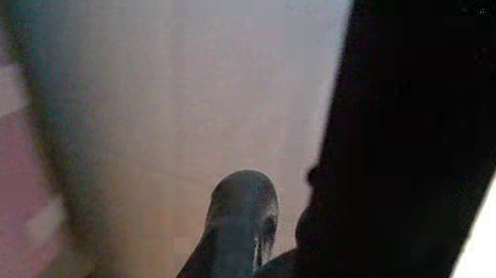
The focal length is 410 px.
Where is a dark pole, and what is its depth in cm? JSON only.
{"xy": [452, 32], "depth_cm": 4.7}
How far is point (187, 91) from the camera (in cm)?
40.0
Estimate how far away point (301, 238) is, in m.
0.061
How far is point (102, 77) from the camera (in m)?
0.432
